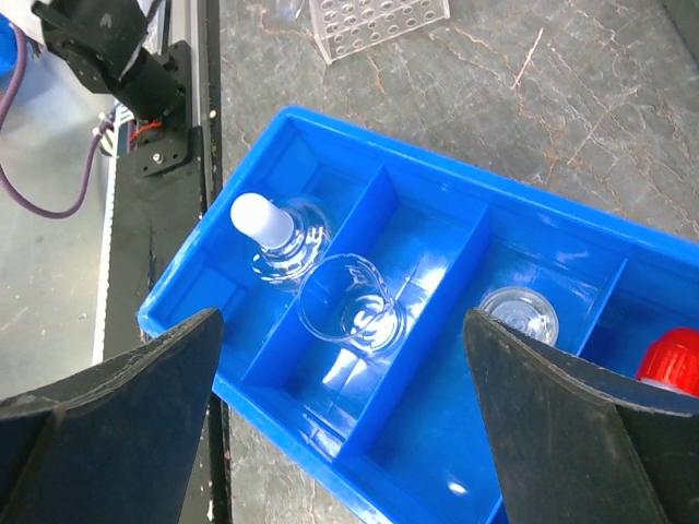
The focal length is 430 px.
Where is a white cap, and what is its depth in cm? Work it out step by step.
Pixel: (258, 218)
Edge pixels: (233, 201), (289, 240)
Apparent span = sqrt((289 - 233)^2 + (240 - 201)^2) = 68 px
Real span ≈ 4.7 cm
Depth = focal length * real span / apparent span = 430 * 4.7 / 68 = 29.7 cm
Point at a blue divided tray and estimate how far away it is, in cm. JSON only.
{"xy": [387, 428], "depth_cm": 29.6}
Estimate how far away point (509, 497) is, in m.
0.111
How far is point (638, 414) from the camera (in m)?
0.062
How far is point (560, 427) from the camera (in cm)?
8.3
